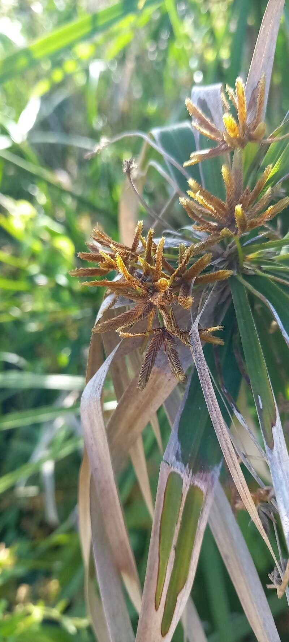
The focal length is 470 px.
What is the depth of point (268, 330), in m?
0.145
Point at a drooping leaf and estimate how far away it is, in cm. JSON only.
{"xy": [108, 479], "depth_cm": 12.7}
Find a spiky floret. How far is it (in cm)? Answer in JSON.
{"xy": [152, 292], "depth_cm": 11.5}
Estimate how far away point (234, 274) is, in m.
0.130
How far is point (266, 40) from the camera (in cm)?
13.1
